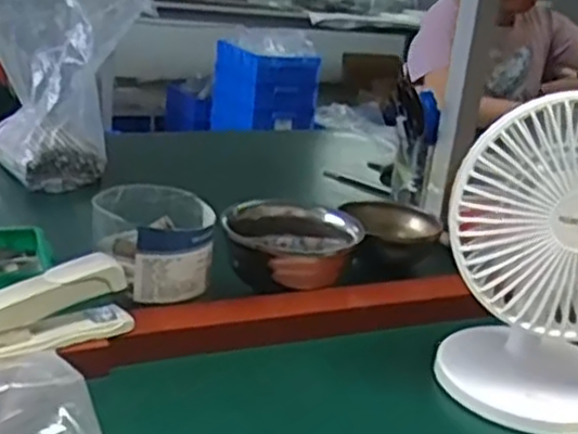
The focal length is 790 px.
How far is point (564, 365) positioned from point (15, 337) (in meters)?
0.412

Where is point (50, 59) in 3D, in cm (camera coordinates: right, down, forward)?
(-30.6, -20.3, 101.0)

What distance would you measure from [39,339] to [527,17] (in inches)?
64.04

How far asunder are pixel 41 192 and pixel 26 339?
43.1cm

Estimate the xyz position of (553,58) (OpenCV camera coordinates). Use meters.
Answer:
(0.673, -0.404, 2.005)

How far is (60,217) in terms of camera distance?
3.112ft

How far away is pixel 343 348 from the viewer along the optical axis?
622 mm

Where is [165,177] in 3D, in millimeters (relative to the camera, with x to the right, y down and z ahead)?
(-226, -72, 1439)

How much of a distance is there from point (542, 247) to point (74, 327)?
33.0cm

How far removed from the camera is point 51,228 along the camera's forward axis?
95.2 centimetres

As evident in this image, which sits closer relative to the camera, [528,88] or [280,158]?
[280,158]

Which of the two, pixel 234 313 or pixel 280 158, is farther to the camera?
pixel 280 158

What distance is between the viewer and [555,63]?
201.1 cm

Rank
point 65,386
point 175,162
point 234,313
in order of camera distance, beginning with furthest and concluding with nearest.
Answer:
point 175,162, point 234,313, point 65,386

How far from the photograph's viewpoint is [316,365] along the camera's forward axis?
1.964 ft

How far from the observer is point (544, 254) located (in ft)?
1.763

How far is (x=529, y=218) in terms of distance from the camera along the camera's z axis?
1.745 ft

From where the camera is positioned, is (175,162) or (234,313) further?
(175,162)

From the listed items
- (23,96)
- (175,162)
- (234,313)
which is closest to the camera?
(234,313)

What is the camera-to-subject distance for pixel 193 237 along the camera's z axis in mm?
633

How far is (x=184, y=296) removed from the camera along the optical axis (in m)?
0.646

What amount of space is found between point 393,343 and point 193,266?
0.572 ft

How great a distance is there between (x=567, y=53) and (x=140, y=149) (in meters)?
1.153
